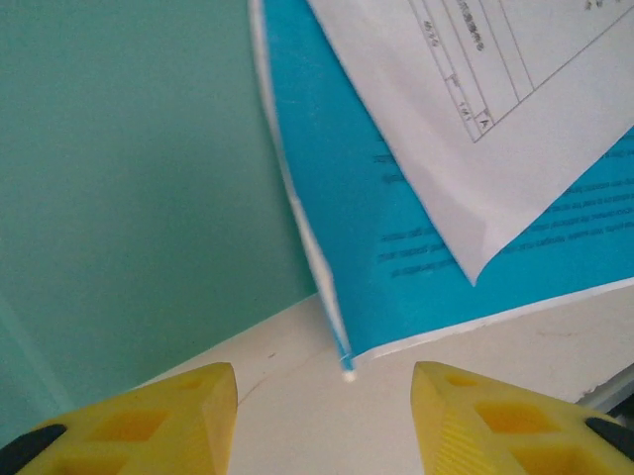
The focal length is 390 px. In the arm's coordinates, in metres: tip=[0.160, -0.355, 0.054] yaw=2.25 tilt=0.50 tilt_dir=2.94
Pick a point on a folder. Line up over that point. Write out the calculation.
Folder: pixel (119, 197)
Spot straight below the gripper: (280, 331)
Error right in the picture ≈ -0.044 m
Error up in the picture ≈ 0.044 m
Picture right, in the arm's axes = (cos(yaw), sin(yaw)) = (cos(2.25), sin(2.25)) = (-0.628, 0.778)
Picture up, in the arm's axes = (-sin(yaw), cos(yaw)) = (-0.778, -0.628)
Move = error right × picture right + error up × picture up = -0.044 × (-0.628, 0.778) + 0.044 × (-0.778, -0.628) = (-0.007, -0.062) m
Target = tip + move = (0.160, -0.355) + (-0.007, -0.062) = (0.153, -0.417) m
Distance to move = √((-0.007)² + (-0.062)²) = 0.062 m
Lined up before moving (within 0.02 m)? 0.062 ≥ 0.02, so no
